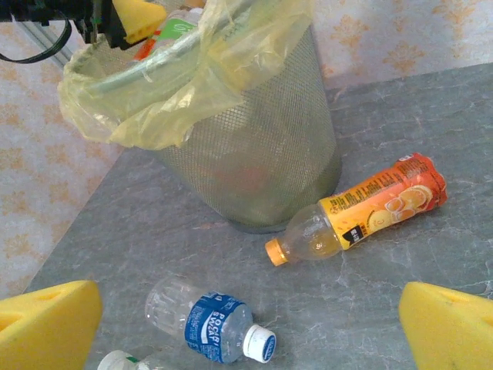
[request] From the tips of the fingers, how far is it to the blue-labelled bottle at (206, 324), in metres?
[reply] 0.246 metres
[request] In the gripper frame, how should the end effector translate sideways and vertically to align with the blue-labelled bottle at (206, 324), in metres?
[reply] left by 0.045 metres / down by 0.194 metres
